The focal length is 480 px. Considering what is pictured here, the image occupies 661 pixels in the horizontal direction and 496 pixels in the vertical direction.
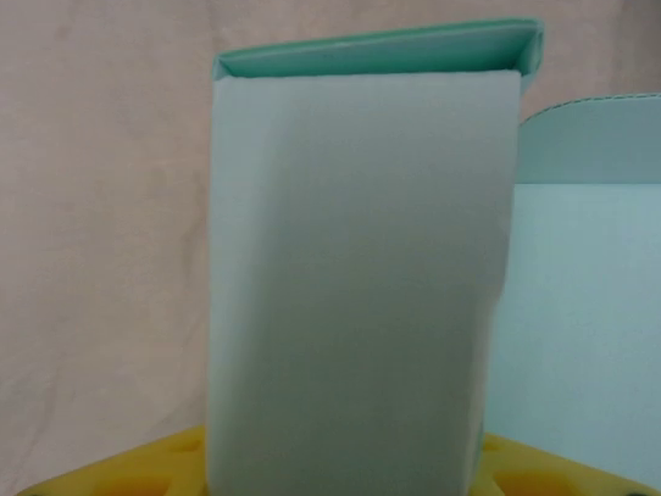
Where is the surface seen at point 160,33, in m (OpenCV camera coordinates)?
(-0.047, -0.059, 0.134)

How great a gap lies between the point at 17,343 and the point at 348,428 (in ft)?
0.34

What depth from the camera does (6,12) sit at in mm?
118

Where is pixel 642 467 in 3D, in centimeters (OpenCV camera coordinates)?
(8.5, 6.0, 12.9)

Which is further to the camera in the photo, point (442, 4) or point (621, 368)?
point (442, 4)

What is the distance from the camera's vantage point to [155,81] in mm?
134

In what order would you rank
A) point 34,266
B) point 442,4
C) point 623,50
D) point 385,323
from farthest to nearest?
point 623,50 → point 442,4 → point 34,266 → point 385,323

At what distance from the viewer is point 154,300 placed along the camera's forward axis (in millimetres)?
137

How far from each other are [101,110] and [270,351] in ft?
0.32

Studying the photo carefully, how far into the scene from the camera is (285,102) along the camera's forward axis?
0.199 ft

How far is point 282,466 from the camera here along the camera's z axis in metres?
0.06

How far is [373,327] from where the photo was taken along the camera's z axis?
61mm

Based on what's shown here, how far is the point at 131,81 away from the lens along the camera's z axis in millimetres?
131

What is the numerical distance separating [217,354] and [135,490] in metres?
0.03

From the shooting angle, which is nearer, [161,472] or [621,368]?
[161,472]

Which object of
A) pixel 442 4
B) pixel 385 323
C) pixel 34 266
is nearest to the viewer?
pixel 385 323

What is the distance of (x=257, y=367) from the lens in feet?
0.21

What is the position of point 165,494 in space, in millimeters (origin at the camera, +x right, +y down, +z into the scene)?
(-22, 33, 63)

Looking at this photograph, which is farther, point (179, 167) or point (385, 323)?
point (179, 167)

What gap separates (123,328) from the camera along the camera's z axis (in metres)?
0.13

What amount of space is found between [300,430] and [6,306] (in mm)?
99

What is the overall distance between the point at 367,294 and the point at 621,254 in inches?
3.89
